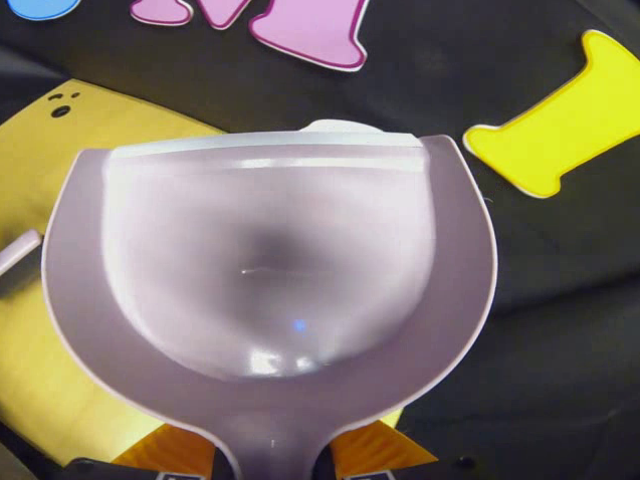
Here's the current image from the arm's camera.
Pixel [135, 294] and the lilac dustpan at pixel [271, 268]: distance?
About 3.0 inches

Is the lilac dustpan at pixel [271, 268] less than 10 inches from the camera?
Yep

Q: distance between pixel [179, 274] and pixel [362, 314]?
About 3.9 inches

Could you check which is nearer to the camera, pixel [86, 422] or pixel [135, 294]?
Pixel [135, 294]

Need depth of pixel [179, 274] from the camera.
About 6.2 inches

